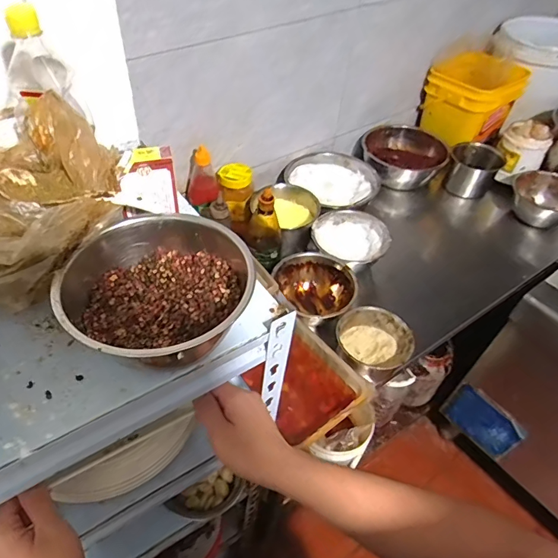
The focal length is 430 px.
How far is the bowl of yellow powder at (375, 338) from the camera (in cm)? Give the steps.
Edge pixels: (336, 338), (414, 338)
True size ~ 14.8 cm
Size in pixels = 414 - 336 = 78 px
Depth = focal length * true size / size in pixels = 430 * 14.8 / 78 = 81.6 cm
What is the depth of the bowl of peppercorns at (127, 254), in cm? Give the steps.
Edge pixels: (49, 288), (254, 287)
True size ~ 18.9 cm
Size in pixels = sqrt((254 - 49)**2 + (288 - 287)**2) = 205 px
Depth = focal length * true size / size in pixels = 430 * 18.9 / 205 = 39.6 cm
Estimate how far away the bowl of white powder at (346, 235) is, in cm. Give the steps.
Edge pixels: (312, 239), (391, 239)
True size ~ 18.6 cm
Size in pixels = 391 - 312 = 79 px
Depth = focal length * true size / size in pixels = 430 * 18.6 / 79 = 101.2 cm
